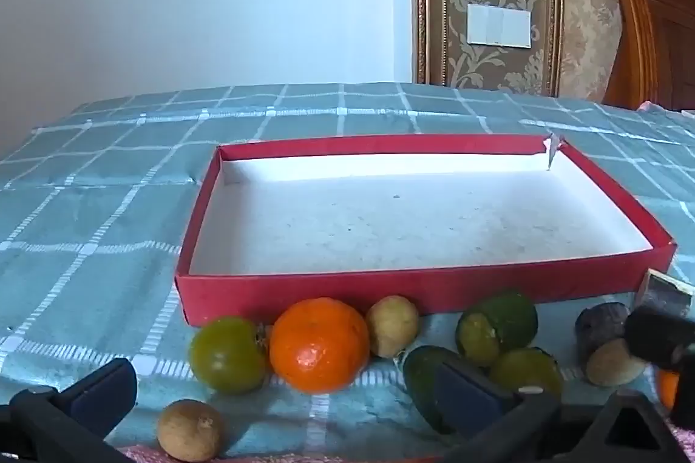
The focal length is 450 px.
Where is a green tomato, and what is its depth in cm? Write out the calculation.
Pixel: (229, 360)
Edge pixels: (216, 319), (236, 392)
Span in the image = sqrt((236 - 216)^2 + (392 - 319)^2) = 76 px
Real span ≈ 3.3 cm
Depth = focal length * real span / span in the image = 450 * 3.3 / 76 = 19.5 cm
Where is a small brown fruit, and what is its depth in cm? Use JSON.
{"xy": [188, 428], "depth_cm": 15.7}
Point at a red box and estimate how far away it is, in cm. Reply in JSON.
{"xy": [296, 226], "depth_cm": 31.5}
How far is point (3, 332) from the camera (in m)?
0.235
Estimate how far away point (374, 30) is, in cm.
88.2
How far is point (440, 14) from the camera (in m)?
0.789
